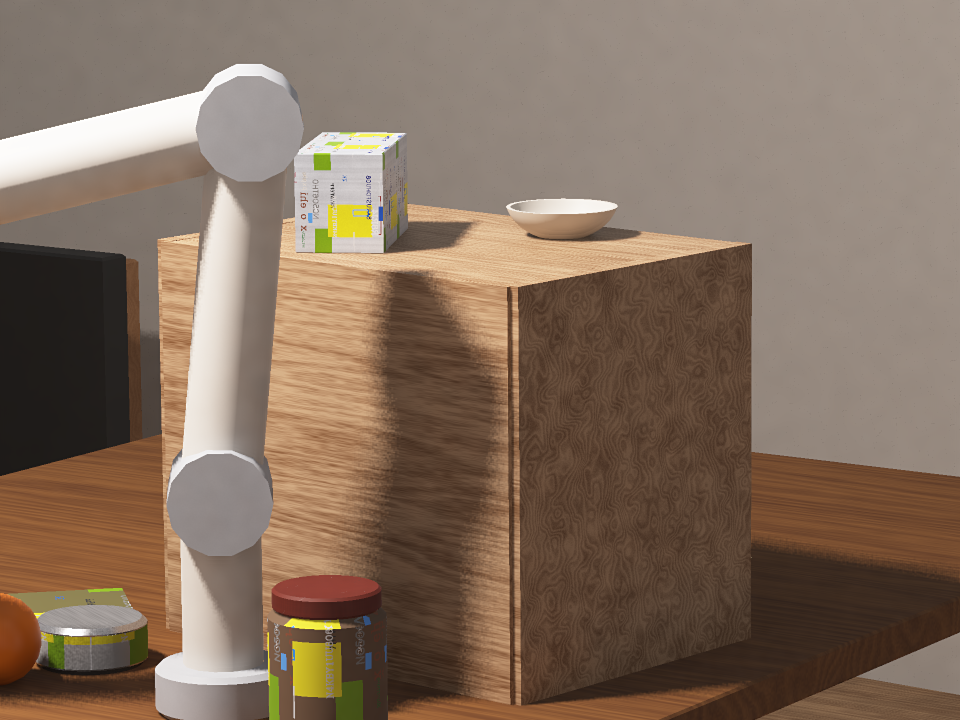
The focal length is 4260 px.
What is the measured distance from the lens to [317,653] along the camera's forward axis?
2867 millimetres

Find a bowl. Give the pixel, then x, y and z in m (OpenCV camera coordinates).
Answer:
(561, 217), at (0.061, -0.107, 3.191)

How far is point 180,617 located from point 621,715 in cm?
41.8

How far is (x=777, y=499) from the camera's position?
373.6 centimetres

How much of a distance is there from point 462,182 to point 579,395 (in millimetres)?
3148

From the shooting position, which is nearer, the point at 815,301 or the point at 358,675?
the point at 358,675

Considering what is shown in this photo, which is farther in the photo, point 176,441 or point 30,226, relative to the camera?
point 30,226

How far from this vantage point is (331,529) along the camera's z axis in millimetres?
3143

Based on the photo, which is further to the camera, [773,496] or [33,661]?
[773,496]

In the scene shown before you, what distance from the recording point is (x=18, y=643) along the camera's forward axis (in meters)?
3.084

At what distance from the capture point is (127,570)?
11.424 ft

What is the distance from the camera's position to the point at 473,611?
3057 mm

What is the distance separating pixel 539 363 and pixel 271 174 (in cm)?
24.2

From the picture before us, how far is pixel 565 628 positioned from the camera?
10.074 ft

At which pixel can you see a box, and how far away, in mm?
(351, 193), 3145 mm

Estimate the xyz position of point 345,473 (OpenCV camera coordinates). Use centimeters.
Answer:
(-9.9, 8.3, 312.5)

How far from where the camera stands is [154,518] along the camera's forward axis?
3680 mm

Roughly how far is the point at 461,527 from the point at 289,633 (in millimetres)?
224

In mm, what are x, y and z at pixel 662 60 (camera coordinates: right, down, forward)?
(254, -417, 5932)
